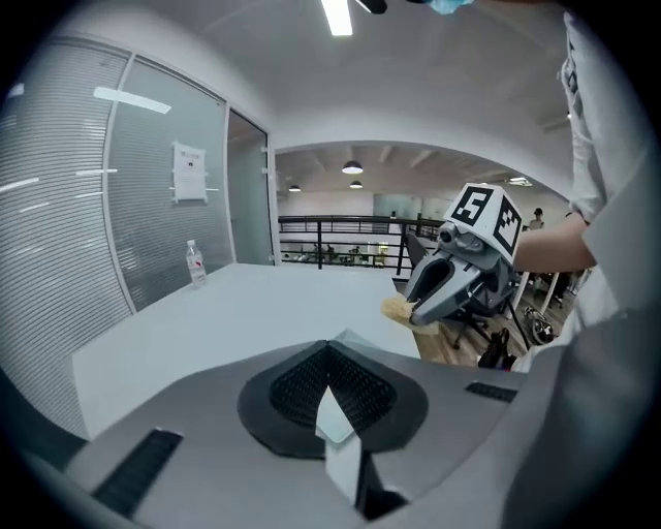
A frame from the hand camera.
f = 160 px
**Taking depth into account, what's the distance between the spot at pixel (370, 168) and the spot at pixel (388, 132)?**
217 cm

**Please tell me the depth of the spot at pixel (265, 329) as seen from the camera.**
40 cm

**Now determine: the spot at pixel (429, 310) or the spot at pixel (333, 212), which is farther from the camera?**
The spot at pixel (333, 212)

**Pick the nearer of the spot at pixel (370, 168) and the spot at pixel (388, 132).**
The spot at pixel (388, 132)

